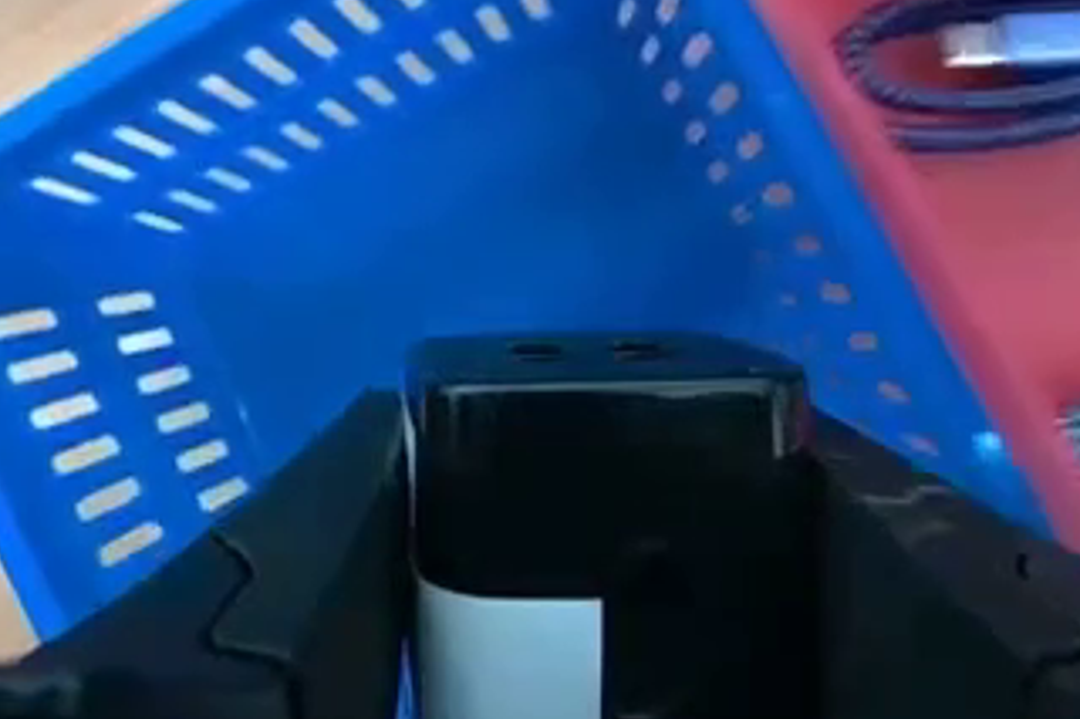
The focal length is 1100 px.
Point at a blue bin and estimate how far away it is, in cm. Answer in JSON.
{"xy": [177, 295], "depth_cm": 20.1}
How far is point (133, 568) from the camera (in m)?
0.161
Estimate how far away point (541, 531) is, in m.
0.080
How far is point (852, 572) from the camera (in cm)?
7.8
